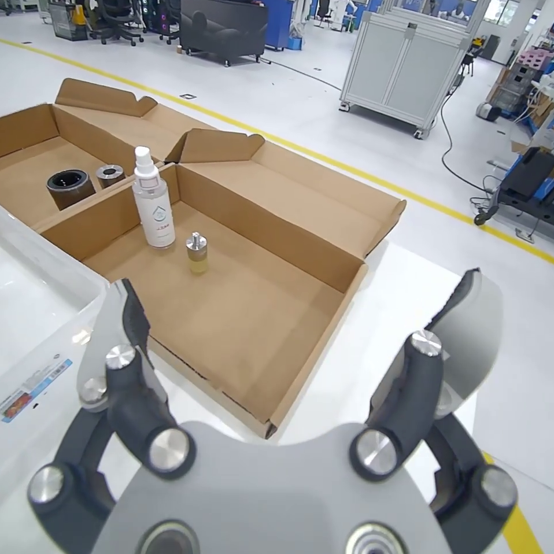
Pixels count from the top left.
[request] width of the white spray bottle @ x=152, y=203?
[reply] around 40 mm
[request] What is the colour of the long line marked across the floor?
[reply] The line on the floor is yellow.
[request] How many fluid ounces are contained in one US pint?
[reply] 16 US fluid ounces
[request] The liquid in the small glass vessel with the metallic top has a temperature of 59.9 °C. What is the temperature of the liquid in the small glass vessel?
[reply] 59.9 °C
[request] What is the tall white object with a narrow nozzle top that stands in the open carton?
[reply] It is a spray bottle.
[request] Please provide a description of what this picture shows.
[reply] A two-fingered gripper is positioned above a white table holding open cardboard boxes with a few small items inside, in a workshop-like room with chairs and equipment in the background.
